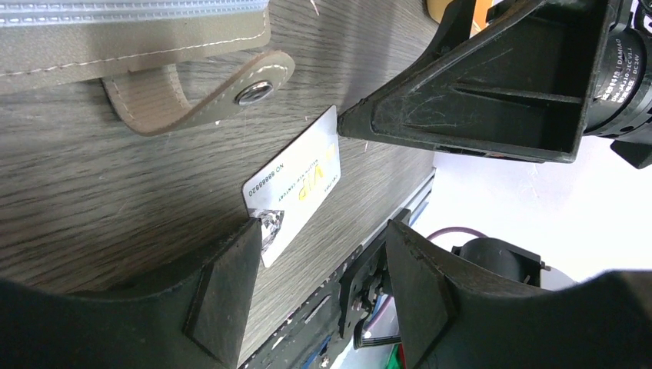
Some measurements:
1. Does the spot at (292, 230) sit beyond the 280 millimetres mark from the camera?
no
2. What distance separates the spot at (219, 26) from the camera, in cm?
That's 9.9 centimetres.
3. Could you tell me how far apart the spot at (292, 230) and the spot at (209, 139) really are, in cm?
Around 8.3 centimetres, point to point.
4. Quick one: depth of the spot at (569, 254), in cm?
Maybe 55.5 centimetres.
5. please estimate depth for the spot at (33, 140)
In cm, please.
Roughly 7.1 centimetres.
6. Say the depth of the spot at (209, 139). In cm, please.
Close to 11.6 centimetres.
